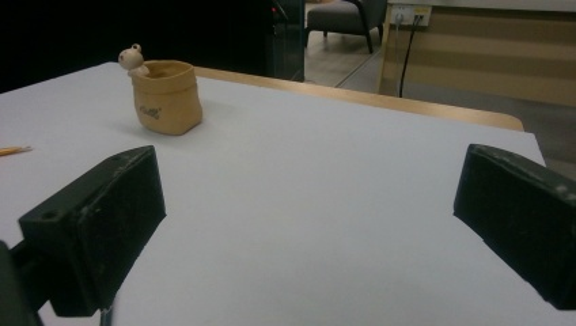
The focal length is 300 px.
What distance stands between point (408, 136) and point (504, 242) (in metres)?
0.308

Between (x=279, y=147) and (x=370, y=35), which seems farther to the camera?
(x=370, y=35)

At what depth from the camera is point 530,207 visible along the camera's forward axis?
67mm

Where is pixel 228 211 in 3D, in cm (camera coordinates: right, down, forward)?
(-5.3, 4.4, 26.7)

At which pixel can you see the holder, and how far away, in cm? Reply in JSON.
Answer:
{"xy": [166, 94], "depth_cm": 35.0}

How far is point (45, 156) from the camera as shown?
346mm

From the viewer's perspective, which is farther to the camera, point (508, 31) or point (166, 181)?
point (508, 31)

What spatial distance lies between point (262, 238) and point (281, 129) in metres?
0.183

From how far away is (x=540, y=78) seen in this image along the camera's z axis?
1.249 m

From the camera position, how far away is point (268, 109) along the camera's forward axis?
44.4 cm

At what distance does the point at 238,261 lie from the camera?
22.2 cm

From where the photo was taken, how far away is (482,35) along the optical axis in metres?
1.272

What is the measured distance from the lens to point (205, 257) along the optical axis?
226 mm

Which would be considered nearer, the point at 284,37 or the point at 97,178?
the point at 97,178

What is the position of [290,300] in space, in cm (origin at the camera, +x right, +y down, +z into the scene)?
(0.2, 9.2, 19.5)

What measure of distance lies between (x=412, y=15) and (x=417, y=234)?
4.724 feet

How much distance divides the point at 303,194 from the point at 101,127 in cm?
31.1

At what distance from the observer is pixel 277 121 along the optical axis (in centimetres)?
40.9
